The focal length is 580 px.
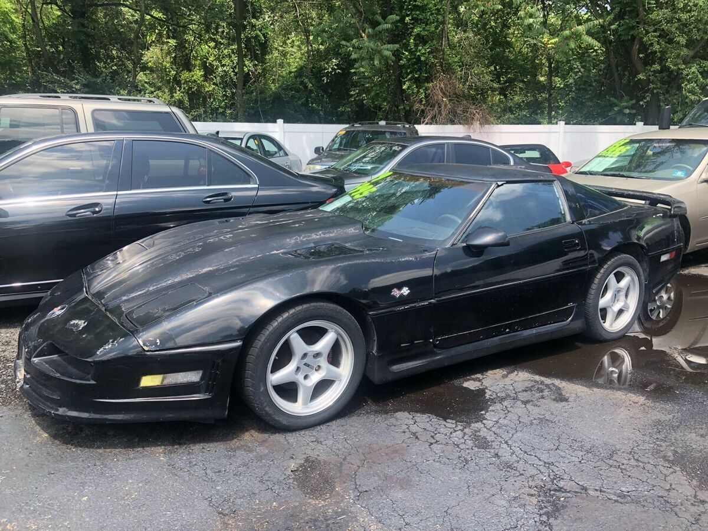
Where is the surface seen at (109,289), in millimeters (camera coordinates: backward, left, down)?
(-3408, 1428, 143)

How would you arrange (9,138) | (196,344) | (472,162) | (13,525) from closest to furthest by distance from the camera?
(13,525) → (196,344) → (9,138) → (472,162)

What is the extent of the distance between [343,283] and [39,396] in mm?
1655

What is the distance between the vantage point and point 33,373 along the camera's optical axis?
2988 mm

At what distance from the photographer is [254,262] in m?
3.36

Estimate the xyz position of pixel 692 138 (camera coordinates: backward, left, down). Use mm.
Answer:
(-7293, -4227, -1588)

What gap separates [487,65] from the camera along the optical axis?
851 inches

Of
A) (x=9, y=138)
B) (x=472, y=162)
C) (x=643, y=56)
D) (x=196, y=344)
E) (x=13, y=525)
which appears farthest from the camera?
(x=643, y=56)

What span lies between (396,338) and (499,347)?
88 cm

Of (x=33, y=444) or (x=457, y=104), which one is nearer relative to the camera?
(x=33, y=444)

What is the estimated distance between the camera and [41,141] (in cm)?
478

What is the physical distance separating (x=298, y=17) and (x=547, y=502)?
68.7ft

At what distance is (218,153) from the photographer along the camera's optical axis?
5.30 meters

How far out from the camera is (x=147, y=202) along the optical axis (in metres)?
4.91

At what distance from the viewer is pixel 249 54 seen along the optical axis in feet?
79.3

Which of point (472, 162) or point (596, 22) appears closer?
point (472, 162)

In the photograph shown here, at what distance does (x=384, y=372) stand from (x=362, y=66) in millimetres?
15418

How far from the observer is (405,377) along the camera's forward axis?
3.88m

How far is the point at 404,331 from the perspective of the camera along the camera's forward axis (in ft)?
11.4

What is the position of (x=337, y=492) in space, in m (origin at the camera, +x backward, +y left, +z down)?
(-2.70, 0.08, 1.05)

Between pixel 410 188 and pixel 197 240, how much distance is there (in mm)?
1604

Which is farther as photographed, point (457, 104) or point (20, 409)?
point (457, 104)

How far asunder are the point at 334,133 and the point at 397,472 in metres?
15.7
